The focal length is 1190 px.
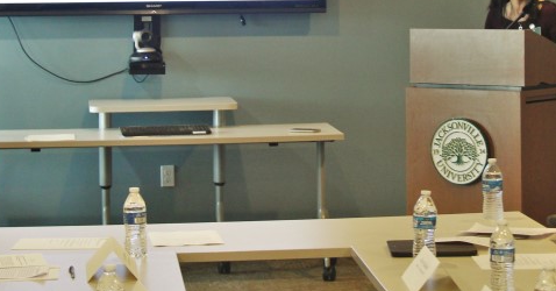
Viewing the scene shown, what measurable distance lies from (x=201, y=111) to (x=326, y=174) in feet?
2.50

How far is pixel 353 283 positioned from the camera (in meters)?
5.96

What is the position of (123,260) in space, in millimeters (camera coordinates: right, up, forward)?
(-391, -291, 3063)

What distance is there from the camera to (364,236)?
361 centimetres

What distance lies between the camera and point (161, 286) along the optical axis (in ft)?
9.80

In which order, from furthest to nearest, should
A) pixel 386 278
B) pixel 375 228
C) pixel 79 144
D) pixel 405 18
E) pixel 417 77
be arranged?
pixel 405 18
pixel 79 144
pixel 417 77
pixel 375 228
pixel 386 278

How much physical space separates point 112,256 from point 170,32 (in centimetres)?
327

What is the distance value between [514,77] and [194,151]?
2743mm

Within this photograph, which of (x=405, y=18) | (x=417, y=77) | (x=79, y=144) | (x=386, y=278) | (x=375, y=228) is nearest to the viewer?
(x=386, y=278)

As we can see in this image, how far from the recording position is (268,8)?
6457 millimetres

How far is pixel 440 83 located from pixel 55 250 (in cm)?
170

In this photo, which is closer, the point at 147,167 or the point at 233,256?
the point at 233,256

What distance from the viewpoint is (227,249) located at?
3479 mm

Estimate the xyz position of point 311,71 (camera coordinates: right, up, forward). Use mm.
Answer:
(185, 412, 6647)

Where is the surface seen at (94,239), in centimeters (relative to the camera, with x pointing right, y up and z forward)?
(-55, -28, 365)

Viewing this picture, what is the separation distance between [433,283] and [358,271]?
332 cm

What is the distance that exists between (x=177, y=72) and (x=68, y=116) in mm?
636

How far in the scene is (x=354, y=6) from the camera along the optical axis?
262 inches

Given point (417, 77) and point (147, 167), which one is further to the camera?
point (147, 167)

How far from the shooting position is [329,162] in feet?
22.2

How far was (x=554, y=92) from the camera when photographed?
4.50m

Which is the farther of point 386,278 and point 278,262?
point 278,262

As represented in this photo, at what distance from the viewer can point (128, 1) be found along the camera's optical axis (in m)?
6.37
